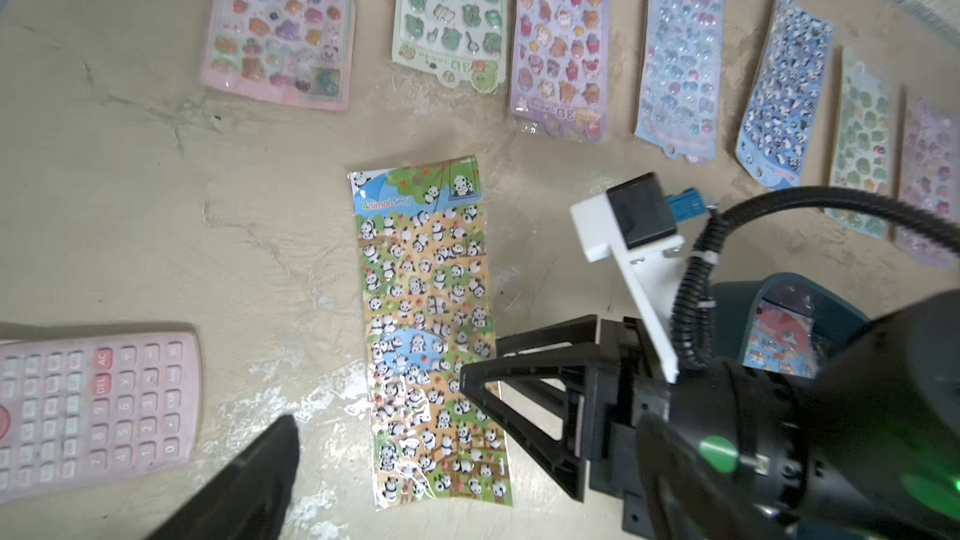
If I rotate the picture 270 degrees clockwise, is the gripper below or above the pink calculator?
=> Above
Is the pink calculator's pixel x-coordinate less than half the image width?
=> Yes
